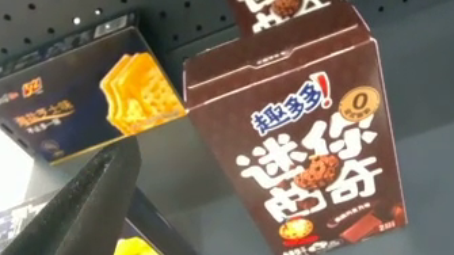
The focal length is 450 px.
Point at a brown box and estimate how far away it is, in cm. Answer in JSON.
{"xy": [286, 102], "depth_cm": 20.5}
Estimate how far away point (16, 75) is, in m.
0.397
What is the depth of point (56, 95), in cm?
41.4
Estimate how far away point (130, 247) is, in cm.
26.6
